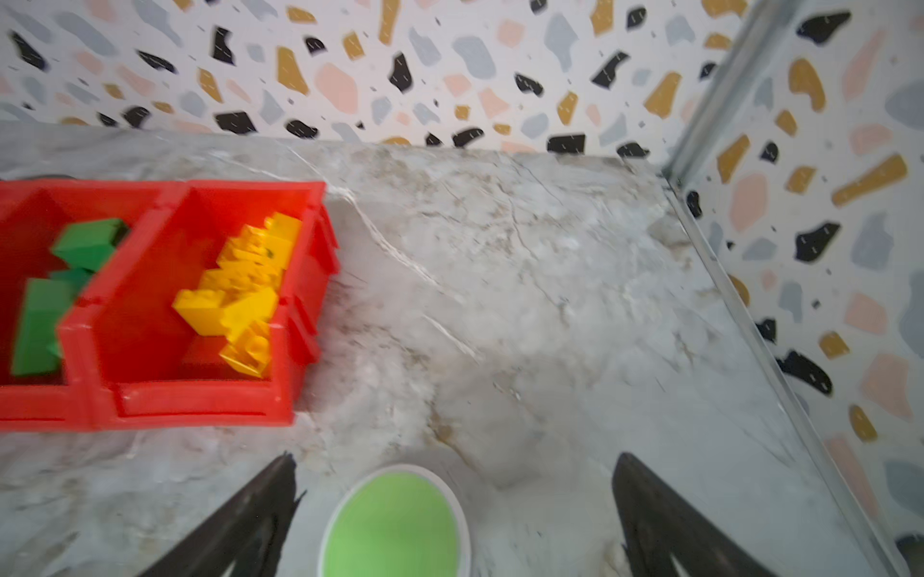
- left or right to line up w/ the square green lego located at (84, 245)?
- Left.
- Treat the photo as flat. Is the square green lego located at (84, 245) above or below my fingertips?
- Above.
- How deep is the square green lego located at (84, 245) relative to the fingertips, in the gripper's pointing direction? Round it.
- 19cm.
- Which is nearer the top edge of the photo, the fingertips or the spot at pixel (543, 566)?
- The fingertips.
